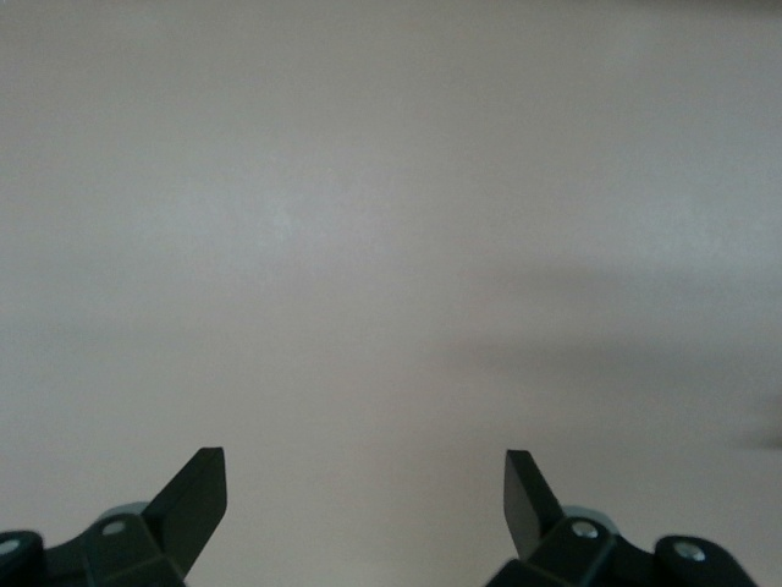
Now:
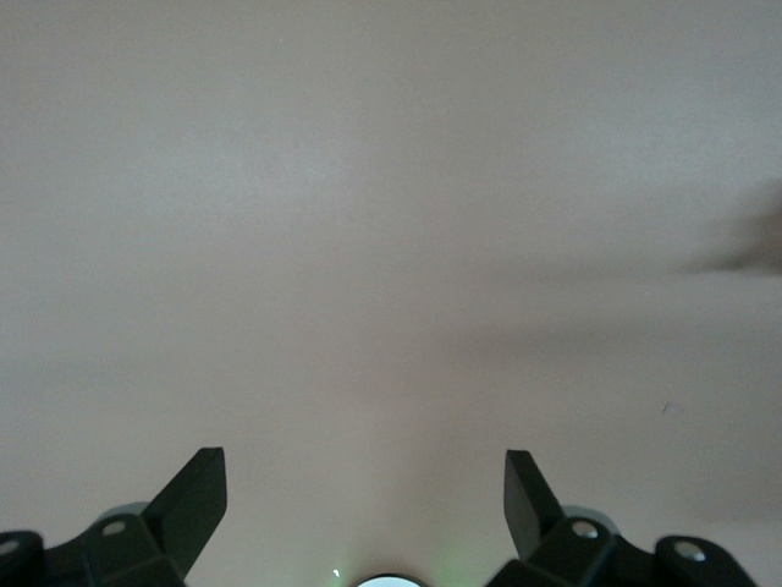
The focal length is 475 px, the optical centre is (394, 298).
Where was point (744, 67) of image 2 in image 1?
out of view
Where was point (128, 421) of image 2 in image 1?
hidden
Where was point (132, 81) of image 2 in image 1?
[177, 198]
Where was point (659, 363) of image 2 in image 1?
hidden
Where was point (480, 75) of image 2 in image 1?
[534, 224]
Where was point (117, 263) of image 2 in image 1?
[141, 374]
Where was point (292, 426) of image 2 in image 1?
[301, 561]
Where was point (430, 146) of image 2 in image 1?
[475, 290]
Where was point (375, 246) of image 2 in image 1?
[408, 386]
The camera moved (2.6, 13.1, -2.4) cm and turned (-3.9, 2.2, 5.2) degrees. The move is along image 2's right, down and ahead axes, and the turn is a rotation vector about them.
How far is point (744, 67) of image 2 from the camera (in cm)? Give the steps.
Same point in image 1: out of view, so can't triangulate
Estimated depth ~ 54.9 cm
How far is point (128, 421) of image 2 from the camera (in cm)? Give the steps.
Same point in image 1: hidden, so can't triangulate
Estimated depth ~ 65.1 cm
